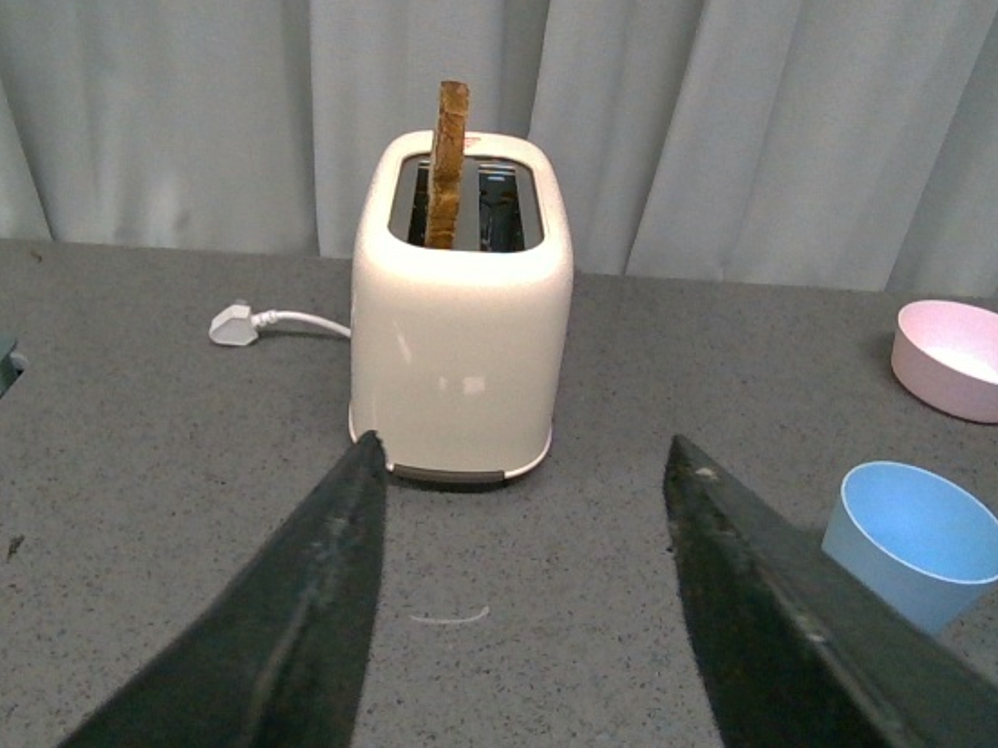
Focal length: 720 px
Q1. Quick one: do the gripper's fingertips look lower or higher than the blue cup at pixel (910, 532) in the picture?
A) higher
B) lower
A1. A

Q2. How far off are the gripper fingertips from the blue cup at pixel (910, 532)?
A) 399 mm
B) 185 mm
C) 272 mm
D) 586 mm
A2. A

